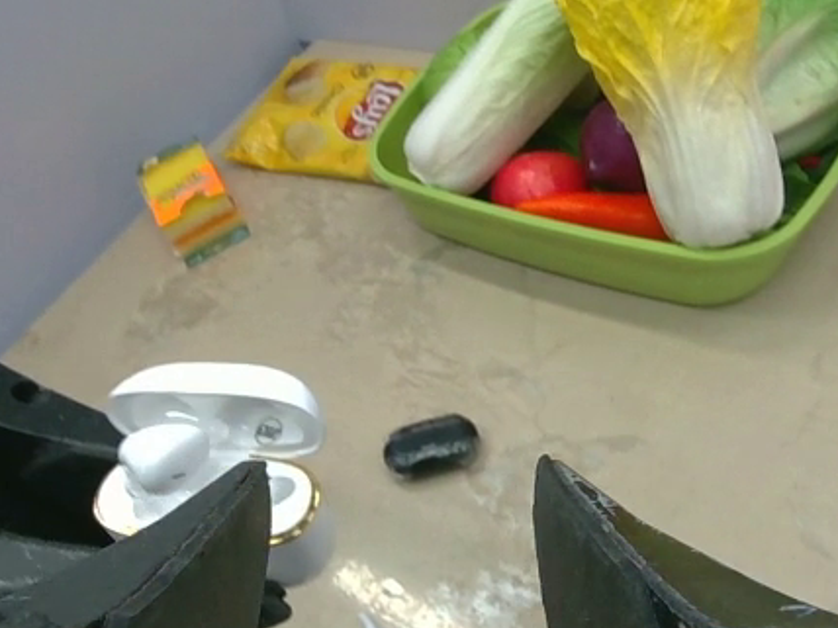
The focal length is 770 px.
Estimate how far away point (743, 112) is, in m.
0.449
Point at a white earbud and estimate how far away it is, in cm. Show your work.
Position in the image: (161, 454)
Endpoints: (120, 458), (206, 458)
Apparent size = 206 - 120 = 86 px
Physical size ~ 1.9 cm
Distance from the camera = focal length * physical size / apparent size = 770 * 1.9 / 86 = 17.0 cm
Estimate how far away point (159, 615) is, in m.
0.083
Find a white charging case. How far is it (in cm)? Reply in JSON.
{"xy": [257, 411], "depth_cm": 17.1}
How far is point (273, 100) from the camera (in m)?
0.824
